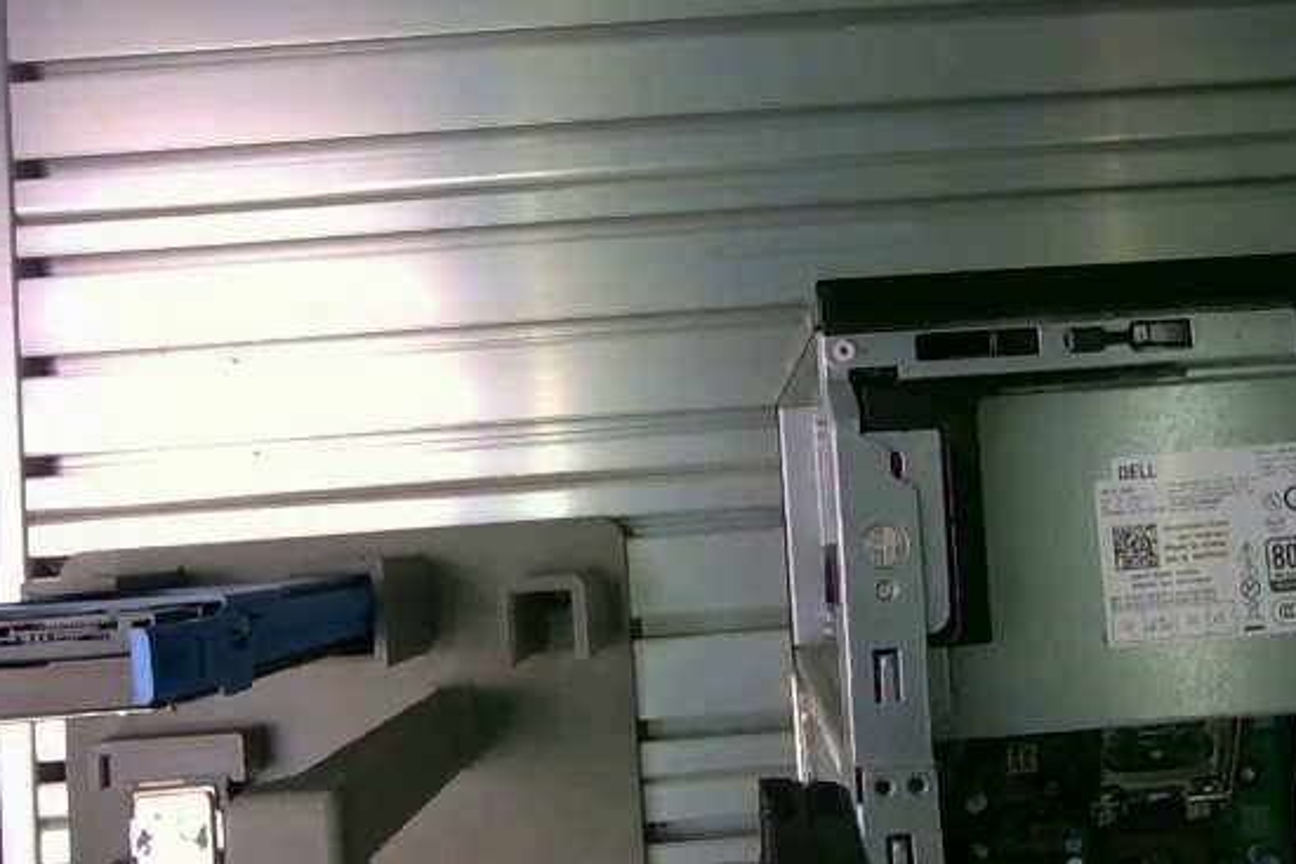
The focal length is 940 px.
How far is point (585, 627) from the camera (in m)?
0.320
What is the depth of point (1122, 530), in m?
0.209
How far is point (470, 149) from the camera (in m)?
0.372
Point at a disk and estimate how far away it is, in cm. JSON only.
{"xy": [213, 636], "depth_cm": 22.0}
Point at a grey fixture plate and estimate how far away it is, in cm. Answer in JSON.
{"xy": [463, 832], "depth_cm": 35.5}
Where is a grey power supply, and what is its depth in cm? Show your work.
Position in the image: (1214, 570)
Opposite edges: (1203, 371), (1230, 711)
Apparent size = sqrt((1230 - 1203)**2 + (711 - 371)**2) = 341 px
Actual size ~ 7.7 cm
Depth = focal length * actual size / apparent size = 940 * 7.7 / 341 = 21.2 cm
